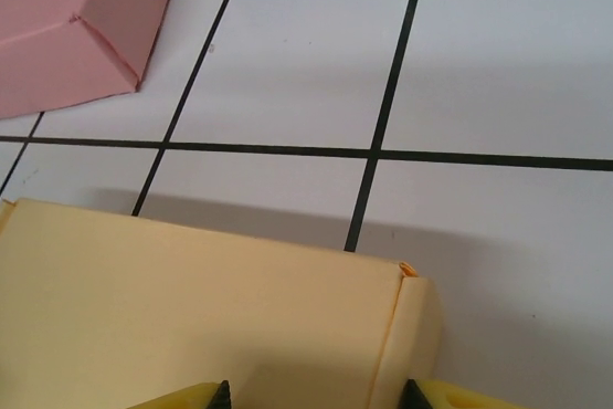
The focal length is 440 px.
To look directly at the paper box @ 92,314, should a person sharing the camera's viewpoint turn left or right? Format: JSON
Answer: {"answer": "left"}
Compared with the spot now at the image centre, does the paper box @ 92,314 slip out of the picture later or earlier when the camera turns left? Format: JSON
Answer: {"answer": "later"}
